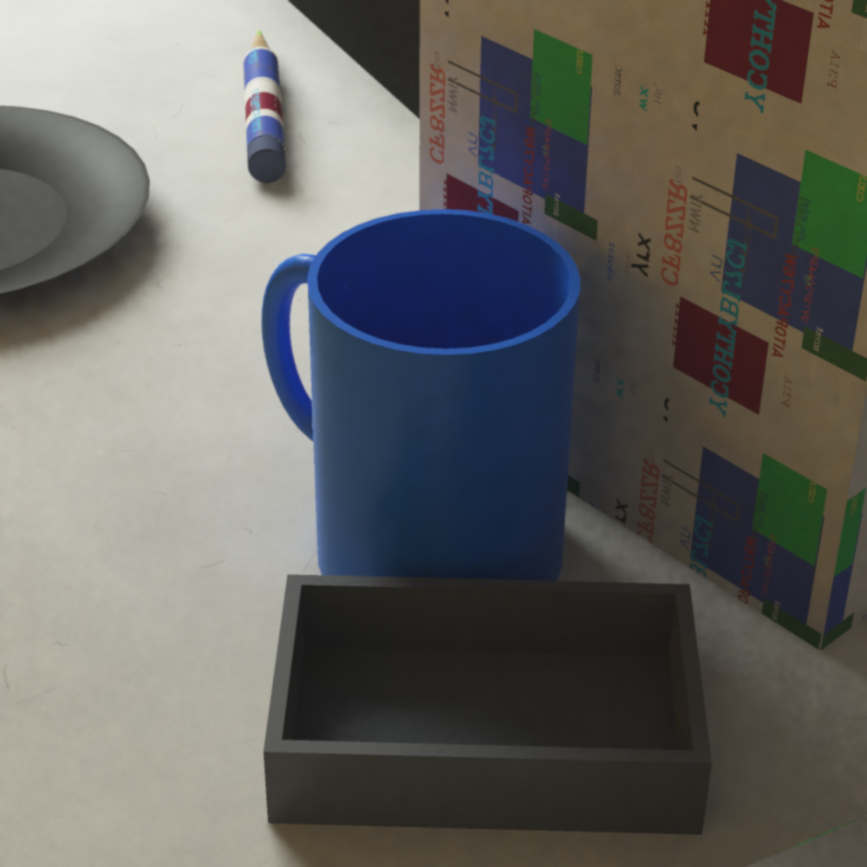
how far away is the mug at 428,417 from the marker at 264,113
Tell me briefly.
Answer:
Just about 348 millimeters.
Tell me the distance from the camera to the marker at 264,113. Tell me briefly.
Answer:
874 millimeters from the camera.
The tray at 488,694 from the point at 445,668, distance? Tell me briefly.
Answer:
They're about 18 millimeters apart.
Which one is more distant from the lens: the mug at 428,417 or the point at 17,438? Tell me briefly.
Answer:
The point at 17,438 is more distant.
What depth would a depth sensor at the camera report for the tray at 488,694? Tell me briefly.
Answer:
Close to 592 millimeters.
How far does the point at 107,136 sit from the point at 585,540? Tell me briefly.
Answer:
I get 330 millimeters.
